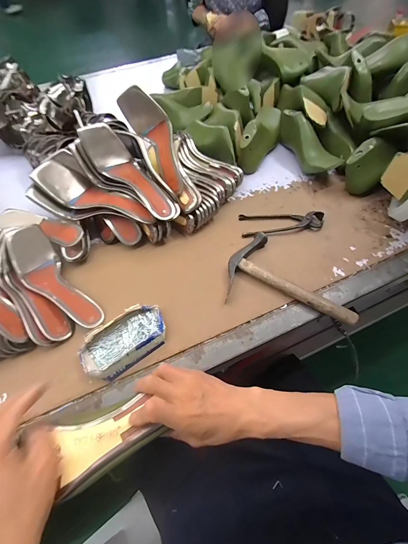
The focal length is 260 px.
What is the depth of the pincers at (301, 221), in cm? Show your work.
Endpoints: (238, 219), (324, 215)
Actual size ≈ 18.0 cm
Apparent size = sqrt((324 - 238)^2 + (219 - 215)^2) = 86 px
Depth = focal length * actual size / apparent size = 260 * 18.0 / 86 = 54.4 cm
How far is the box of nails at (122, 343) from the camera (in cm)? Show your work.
Endpoints: (83, 368), (161, 313)
Actual size ≈ 15.5 cm
Apparent size = sqrt((161 - 83)^2 + (368 - 313)^2) = 95 px
Depth = focal length * actual size / apparent size = 260 * 15.5 / 95 = 42.4 cm
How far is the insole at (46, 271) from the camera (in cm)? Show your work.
Endpoints: (16, 229), (91, 328)
Actual size ≈ 22.1 cm
Apparent size = sqrt((91 - 16)^2 + (328 - 229)^2) = 124 px
Depth = focal length * actual size / apparent size = 260 * 22.1 / 124 = 46.3 cm
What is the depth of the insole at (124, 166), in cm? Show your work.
Endpoints: (85, 126), (163, 220)
Actual size ≈ 23.6 cm
Apparent size = sqrt((163 - 85)^2 + (220 - 126)^2) = 122 px
Depth = focal length * actual size / apparent size = 260 * 23.6 / 122 = 50.3 cm
